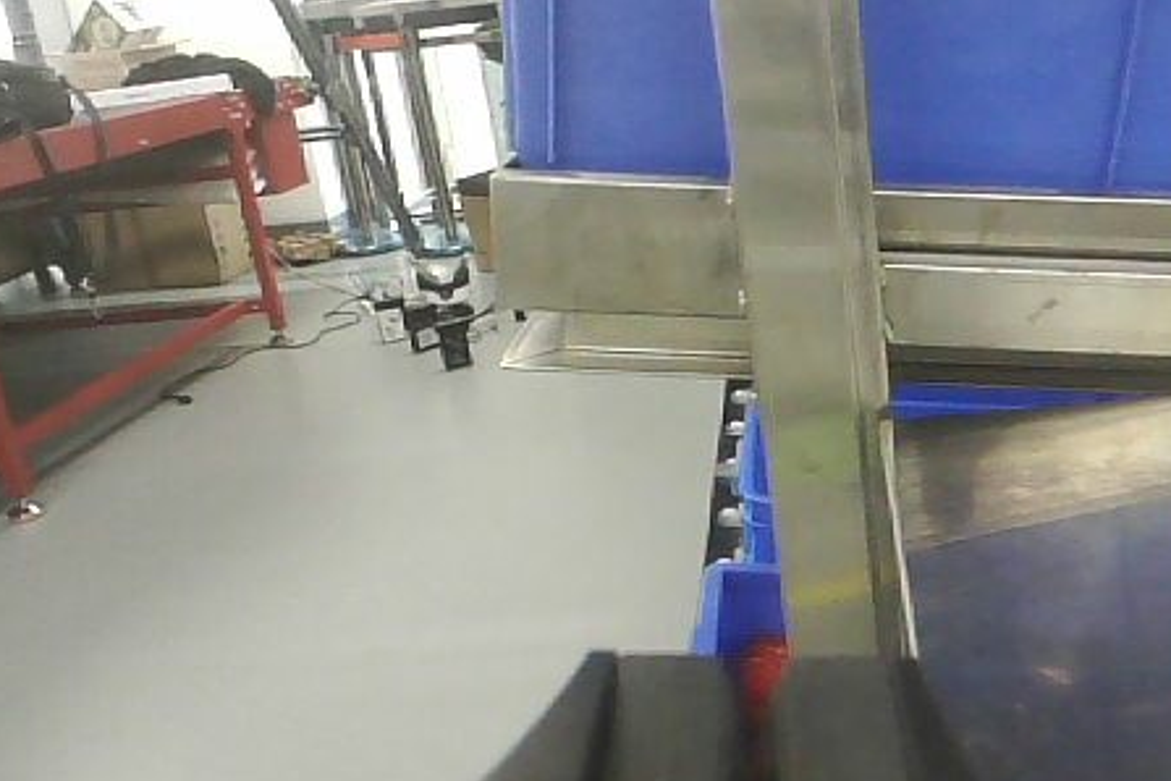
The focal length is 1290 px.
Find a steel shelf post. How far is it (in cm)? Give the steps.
Position in the image: (805, 266)
Edge pixels: (741, 267), (880, 256)
Size in pixels = sqrt((880 - 741)^2 + (267 - 256)^2) = 139 px
Physical size: about 6.4 cm
Distance from the camera = focal length * physical size / size in pixels = 1290 * 6.4 / 139 = 59.4 cm
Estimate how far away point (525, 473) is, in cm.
271.5
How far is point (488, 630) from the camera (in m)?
2.087
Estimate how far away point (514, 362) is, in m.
0.707
